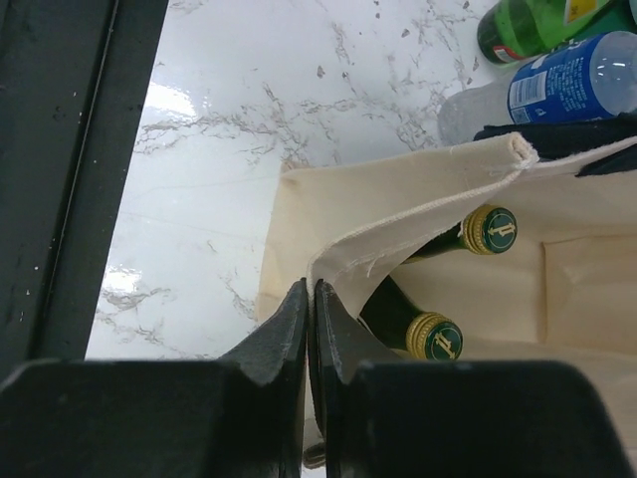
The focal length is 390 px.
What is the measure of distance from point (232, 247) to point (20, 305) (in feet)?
0.545

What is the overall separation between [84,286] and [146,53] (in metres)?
0.196

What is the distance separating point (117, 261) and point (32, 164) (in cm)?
9.4

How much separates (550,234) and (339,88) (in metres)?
0.275

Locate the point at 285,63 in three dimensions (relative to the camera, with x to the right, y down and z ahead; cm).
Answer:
(-2.9, -16.1, 35.3)

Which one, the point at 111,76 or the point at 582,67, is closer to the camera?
the point at 582,67

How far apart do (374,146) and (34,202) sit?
11.65 inches

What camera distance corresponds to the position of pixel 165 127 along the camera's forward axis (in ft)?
1.059

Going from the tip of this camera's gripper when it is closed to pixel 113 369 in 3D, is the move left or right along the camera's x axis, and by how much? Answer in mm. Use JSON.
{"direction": "left", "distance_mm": 16}

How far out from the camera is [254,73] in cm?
34.4

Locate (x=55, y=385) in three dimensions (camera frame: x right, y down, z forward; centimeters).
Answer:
(-2.2, 1.3, 3.3)

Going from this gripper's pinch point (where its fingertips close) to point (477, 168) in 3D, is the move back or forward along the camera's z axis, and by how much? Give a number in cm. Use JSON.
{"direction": "back", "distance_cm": 1.9}

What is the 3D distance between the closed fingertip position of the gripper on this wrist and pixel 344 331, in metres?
0.052

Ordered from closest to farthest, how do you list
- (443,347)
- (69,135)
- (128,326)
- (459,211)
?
1. (459,211)
2. (443,347)
3. (69,135)
4. (128,326)

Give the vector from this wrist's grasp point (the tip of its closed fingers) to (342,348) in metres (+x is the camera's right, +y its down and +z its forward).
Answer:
(0.007, 0.002, -0.066)

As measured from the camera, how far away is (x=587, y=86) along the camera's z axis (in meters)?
0.263

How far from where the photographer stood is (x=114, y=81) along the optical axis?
309 mm

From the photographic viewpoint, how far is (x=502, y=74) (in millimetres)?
435

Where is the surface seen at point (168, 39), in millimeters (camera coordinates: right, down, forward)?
(-123, -166, 319)

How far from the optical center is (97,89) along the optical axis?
11.98 inches

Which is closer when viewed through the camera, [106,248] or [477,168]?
[477,168]

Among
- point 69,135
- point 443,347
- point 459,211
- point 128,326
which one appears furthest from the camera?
point 128,326

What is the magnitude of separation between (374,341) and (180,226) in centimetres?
27.6

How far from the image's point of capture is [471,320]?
0.425 m

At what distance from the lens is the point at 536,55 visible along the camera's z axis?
0.390 meters

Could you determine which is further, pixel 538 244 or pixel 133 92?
pixel 538 244

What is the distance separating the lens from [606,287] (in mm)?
366
